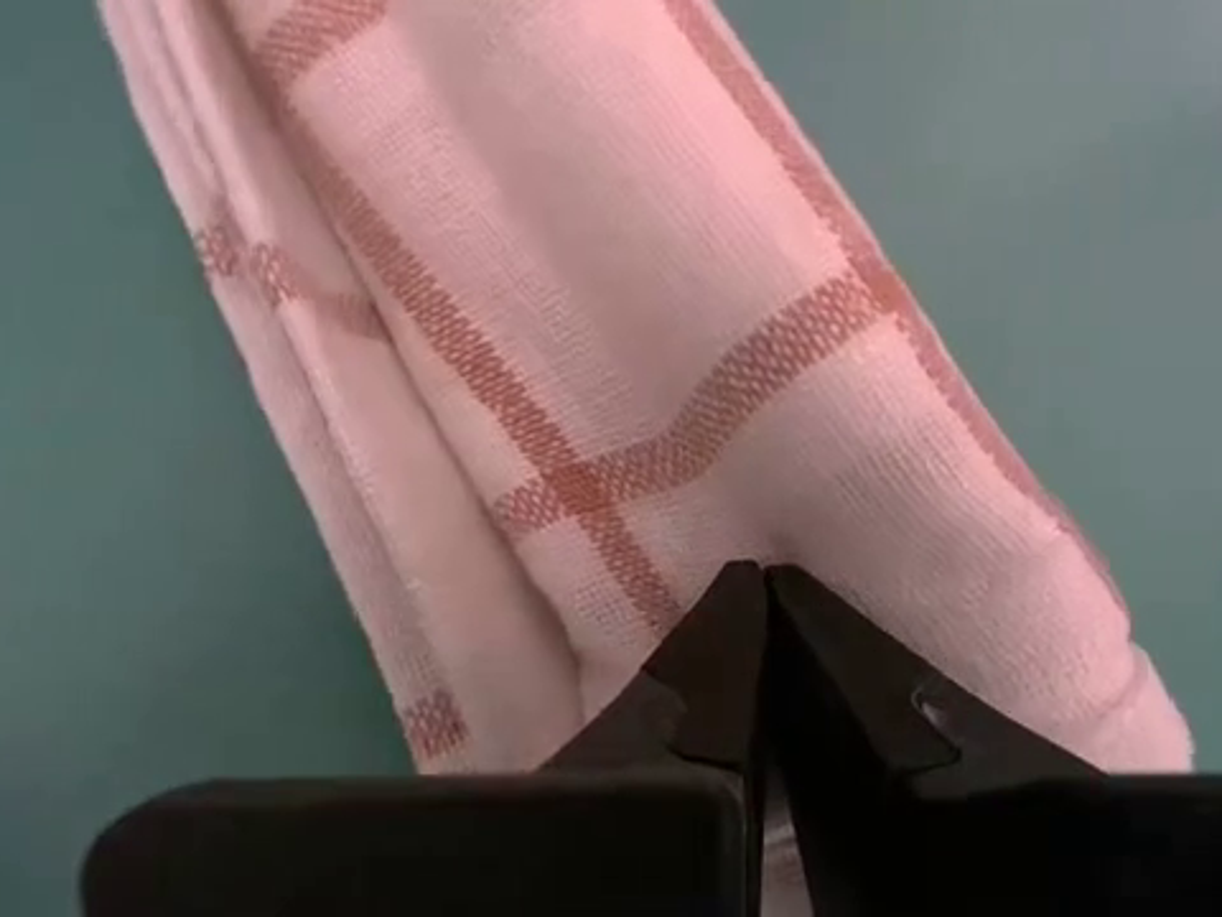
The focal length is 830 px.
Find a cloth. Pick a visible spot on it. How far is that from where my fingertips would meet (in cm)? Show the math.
Where the fingertips would meet: pixel (765, 610), depth: about 11.0 cm
Cloth: pixel (612, 385), depth: about 12.2 cm
Ahead = object depth - fingertip depth = 12.2 - 11.0 = 1.2 cm
Right of the fingertips: about -2.1 cm
Down from the fingertips: about -3.1 cm
Straight-line distance = sqrt(ahead^2 + right^2 + down^2) = sqrt(1.2^2 + (-2.1)^2 + (-3.1)^2) = 3.9 cm
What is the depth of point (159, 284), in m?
0.141
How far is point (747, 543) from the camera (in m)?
0.120
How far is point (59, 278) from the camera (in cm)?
13.3
